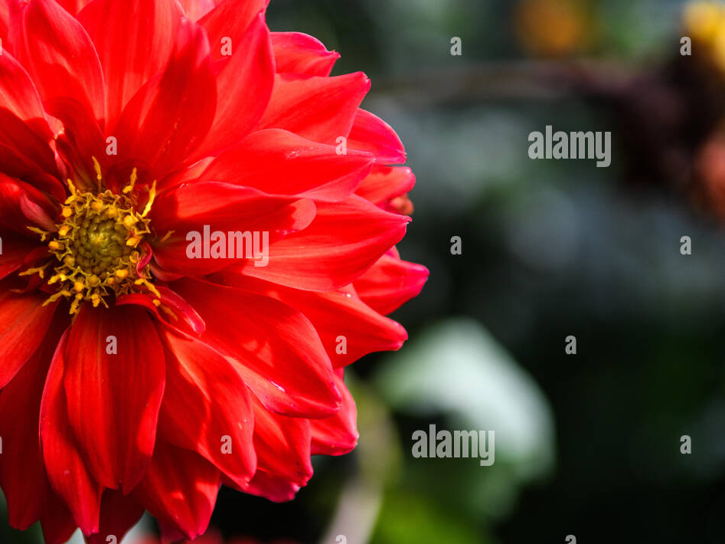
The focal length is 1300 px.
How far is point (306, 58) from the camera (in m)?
0.215
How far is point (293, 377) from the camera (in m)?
0.208
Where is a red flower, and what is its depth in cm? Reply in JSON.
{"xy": [123, 250], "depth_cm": 21.5}
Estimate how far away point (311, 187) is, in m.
0.204
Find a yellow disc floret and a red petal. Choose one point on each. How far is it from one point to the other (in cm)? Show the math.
Yellow disc floret: pixel (96, 247), depth ≈ 21.4 cm
Red petal: pixel (65, 450), depth ≈ 20.4 cm
Gap across the image ≈ 3.2 cm
Depth gap = 21.4 - 20.4 = 1.0 cm
Distance = √(gap across the image² + depth gap²) = √(3.2² + 1.0²) = 3.4 cm
